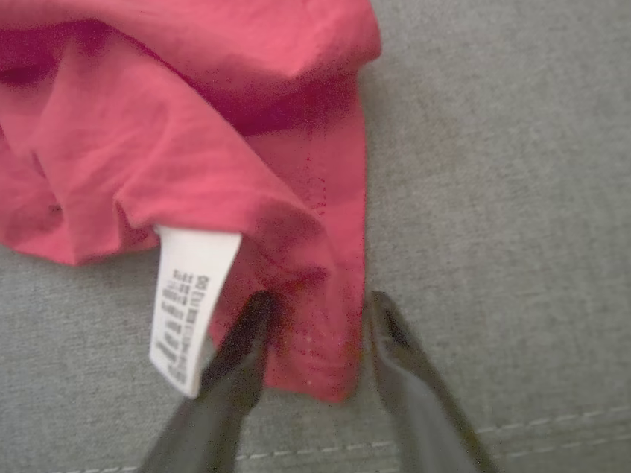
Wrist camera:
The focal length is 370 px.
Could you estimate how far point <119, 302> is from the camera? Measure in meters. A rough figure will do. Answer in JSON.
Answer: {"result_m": 0.11}
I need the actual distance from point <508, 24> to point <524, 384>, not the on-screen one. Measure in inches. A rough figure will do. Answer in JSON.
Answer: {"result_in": 4}
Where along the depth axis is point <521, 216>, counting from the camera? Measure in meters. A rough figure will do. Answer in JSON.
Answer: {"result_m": 0.10}
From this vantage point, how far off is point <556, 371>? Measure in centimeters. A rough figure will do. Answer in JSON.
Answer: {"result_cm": 9}
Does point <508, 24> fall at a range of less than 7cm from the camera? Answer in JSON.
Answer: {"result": false}
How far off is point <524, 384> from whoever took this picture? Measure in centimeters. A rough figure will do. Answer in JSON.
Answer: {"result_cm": 9}
